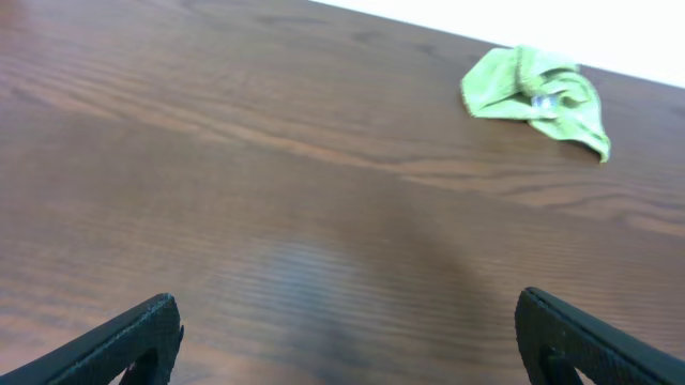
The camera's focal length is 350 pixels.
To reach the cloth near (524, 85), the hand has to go right.
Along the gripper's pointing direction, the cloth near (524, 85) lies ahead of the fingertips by 32 centimetres.
